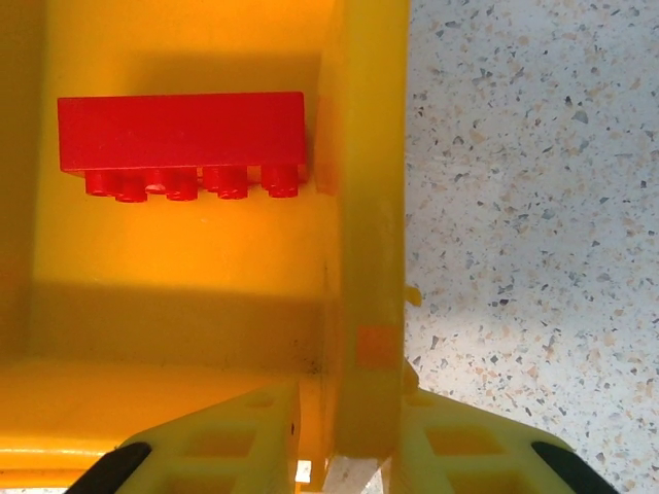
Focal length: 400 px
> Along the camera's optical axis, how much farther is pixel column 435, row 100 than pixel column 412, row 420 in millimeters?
I'd say 68mm.
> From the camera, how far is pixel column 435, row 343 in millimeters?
Estimated at 140mm.
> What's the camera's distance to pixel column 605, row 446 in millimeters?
141mm.
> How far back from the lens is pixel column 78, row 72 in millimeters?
That's 137mm.
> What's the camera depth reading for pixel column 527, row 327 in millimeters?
Roughly 140mm.
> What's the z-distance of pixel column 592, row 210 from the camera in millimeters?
Somewhere near 139mm.
